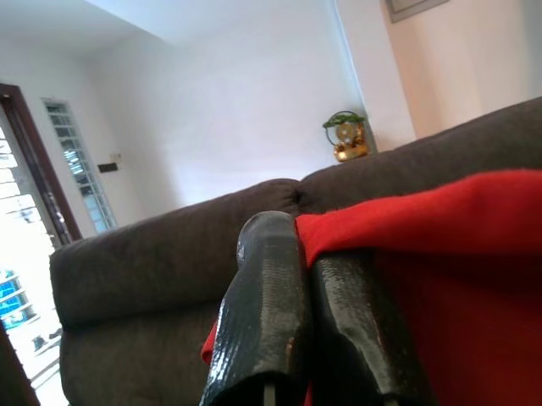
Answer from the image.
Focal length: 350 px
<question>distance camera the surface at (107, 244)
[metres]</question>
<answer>around 0.841 metres</answer>
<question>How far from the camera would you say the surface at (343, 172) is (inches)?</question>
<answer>around 28.0 inches</answer>
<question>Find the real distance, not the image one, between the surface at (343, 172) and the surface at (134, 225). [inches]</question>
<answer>around 20.4 inches</answer>
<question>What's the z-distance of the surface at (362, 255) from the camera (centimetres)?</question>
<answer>around 6.5 centimetres</answer>
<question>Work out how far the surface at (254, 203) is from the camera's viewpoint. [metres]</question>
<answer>around 0.750 metres</answer>
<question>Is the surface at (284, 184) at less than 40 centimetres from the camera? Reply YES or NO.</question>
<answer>NO</answer>
